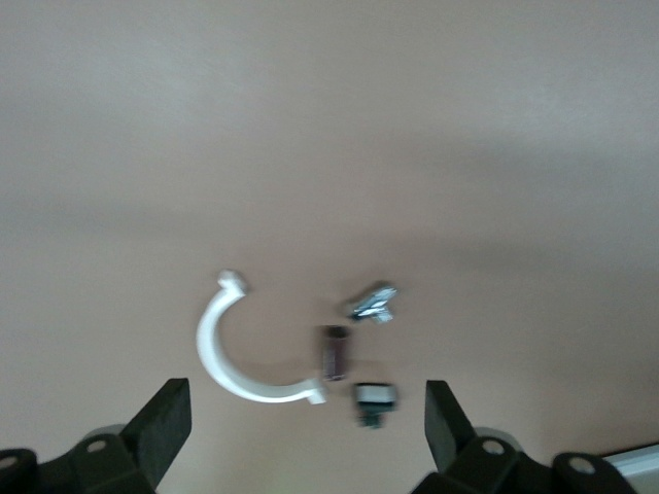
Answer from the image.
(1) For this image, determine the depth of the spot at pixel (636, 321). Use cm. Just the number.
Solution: 48.4
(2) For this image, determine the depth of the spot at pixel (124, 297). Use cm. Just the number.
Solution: 47.2
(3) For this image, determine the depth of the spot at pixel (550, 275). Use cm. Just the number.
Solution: 46.3
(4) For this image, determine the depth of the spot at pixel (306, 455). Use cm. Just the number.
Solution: 55.4
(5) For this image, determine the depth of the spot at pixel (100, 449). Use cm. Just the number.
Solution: 10.2
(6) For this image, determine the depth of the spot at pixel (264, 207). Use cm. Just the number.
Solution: 43.5
